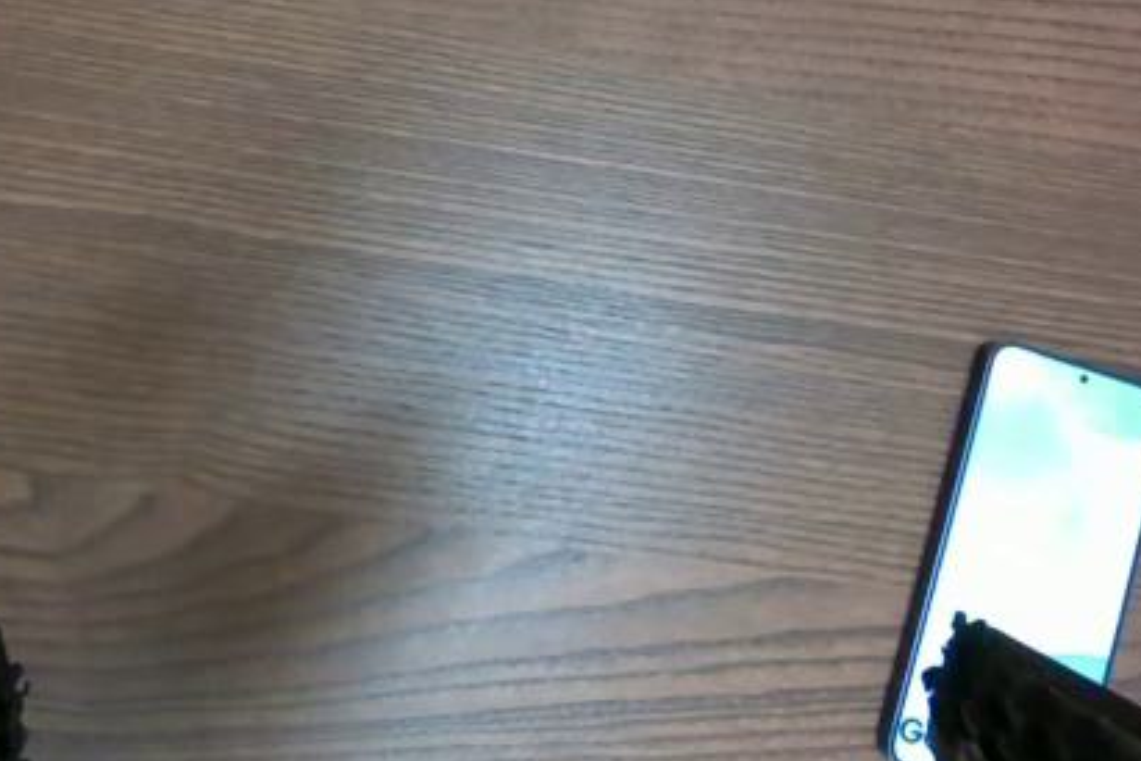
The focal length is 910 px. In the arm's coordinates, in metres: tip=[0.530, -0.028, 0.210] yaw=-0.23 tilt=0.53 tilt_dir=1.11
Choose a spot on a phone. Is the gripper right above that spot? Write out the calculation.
Phone: pixel (1064, 426)
Spot straight below the gripper: (366, 491)
Gap right in the image ≈ 0.253 m
Gap up in the image ≈ 0.022 m
Image right, in the arm's axes = (cos(yaw), sin(yaw)) = (cos(-0.23), sin(-0.23)) = (0.974, -0.228)
Image up, in the arm's axes = (-sin(yaw), cos(yaw)) = (0.228, 0.974)
Move = gap right × image right + gap up × image up = 0.253 × (0.974, -0.228) + 0.022 × (0.228, 0.974) = (0.251, -0.036) m
Target = tip + move = (0.530, -0.028) + (0.251, -0.036) = (0.781, -0.064) m
Length of the move = √(0.251² + (-0.036)²) = 0.254 m
Lined up (within 0.02 m)? 0.254 ≥ 0.02, so no
